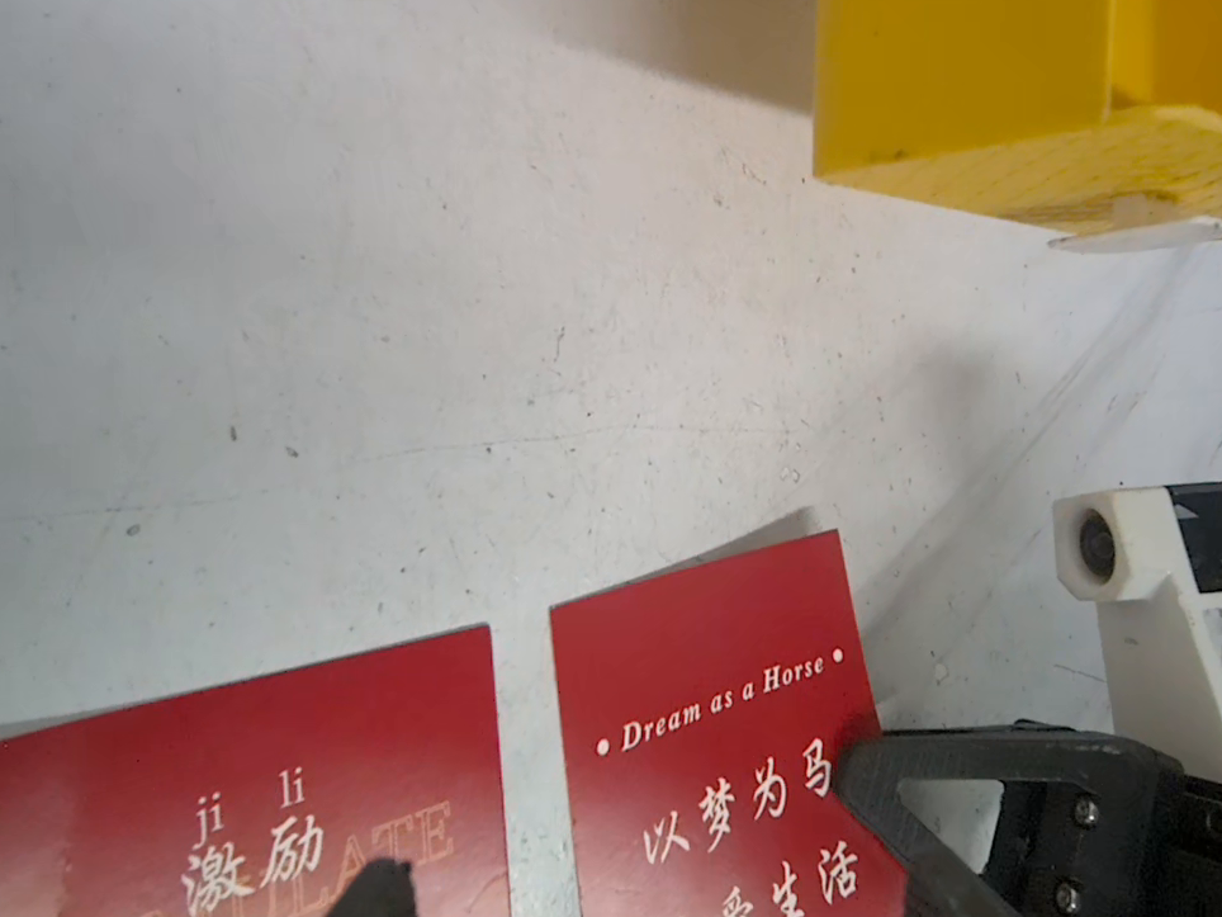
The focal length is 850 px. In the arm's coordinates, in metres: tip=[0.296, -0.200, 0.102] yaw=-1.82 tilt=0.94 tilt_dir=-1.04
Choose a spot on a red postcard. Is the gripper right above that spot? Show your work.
Red postcard: pixel (105, 869)
Going straight down, the gripper lands at: (314, 746)
Error right in the image ≈ -0.032 m
Error up in the image ≈ -0.012 m
Image right, in the arm's axes = (cos(yaw), sin(yaw)) = (cos(-1.82), sin(-1.82)) = (-0.247, -0.969)
Image up, in the arm's axes = (-sin(yaw), cos(yaw)) = (0.969, -0.247)
Move = error right × image right + error up × image up = -0.032 × (-0.247, -0.969) + (-0.012) × (0.969, -0.247) = (-0.004, 0.034) m
Target = tip + move = (0.296, -0.200) + (-0.004, 0.034) = (0.292, -0.166) m
Length of the move = √((-0.004)² + 0.034²) = 0.034 m
Lined up (within 0.02 m)? 0.034 ≥ 0.02, so no
